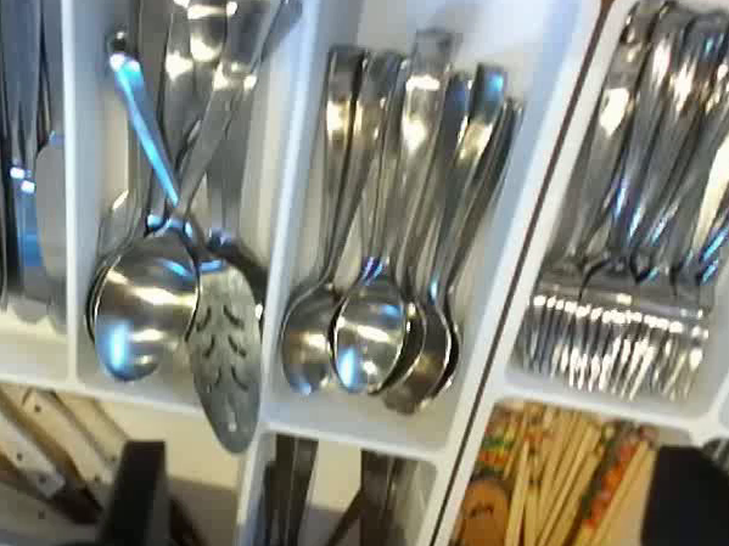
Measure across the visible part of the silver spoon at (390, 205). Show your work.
Physical size ≈ 19.8 cm
Endpoints: (358, 392), (421, 32)
Size in the image = √((421 - 358)² + (392 - 32)²) = 365 px
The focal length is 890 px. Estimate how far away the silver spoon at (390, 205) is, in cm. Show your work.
Depth = focal length × physical size / size in the image = 890 × 19.8 / 365 = 48.3 cm
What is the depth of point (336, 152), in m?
0.47
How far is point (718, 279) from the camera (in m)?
0.48
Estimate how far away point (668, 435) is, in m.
0.53
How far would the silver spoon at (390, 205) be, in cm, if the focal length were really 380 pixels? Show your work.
Depth = focal length × physical size / size in the image = 380 × 19.8 / 365 = 20.6 cm
